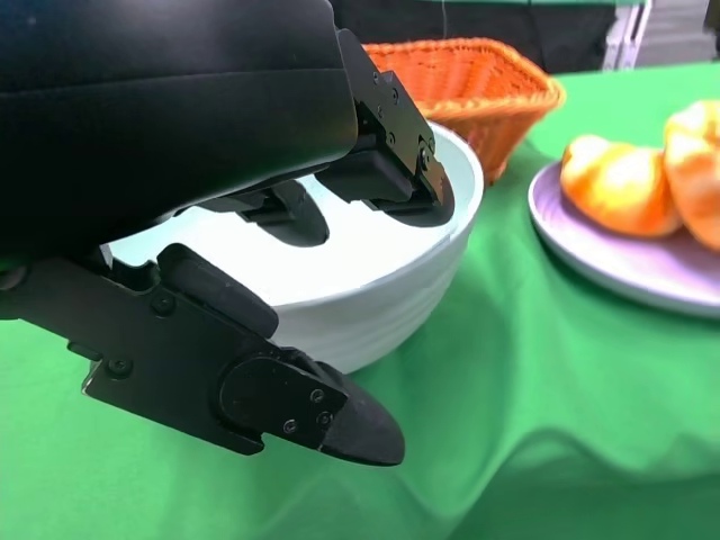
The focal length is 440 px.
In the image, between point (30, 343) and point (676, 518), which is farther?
point (30, 343)

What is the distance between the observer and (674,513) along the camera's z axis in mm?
183

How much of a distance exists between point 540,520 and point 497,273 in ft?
0.522

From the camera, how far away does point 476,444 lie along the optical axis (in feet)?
0.693

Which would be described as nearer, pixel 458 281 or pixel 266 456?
pixel 266 456

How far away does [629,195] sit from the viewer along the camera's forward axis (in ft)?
1.025

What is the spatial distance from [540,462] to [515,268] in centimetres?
14.0

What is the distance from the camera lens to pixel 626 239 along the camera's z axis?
32.4cm

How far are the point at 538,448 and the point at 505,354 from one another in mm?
56

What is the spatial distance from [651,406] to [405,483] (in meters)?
0.131

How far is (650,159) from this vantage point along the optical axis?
318 mm

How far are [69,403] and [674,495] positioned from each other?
1.003 ft

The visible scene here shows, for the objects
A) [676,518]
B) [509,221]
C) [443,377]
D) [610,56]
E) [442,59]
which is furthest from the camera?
[610,56]

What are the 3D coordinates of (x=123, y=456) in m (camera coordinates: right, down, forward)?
(-0.122, 0.092, 0.217)

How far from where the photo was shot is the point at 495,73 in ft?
1.423

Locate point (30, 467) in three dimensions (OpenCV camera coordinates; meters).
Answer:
(-0.167, 0.097, 0.216)

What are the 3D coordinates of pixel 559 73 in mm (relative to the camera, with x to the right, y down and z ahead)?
(439, -452, 1002)

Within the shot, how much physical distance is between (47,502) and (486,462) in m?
0.204

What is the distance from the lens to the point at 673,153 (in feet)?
0.927

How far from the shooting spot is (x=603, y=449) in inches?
8.08

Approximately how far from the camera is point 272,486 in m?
0.202

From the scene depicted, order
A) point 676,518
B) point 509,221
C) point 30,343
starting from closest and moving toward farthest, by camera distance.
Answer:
point 676,518
point 30,343
point 509,221
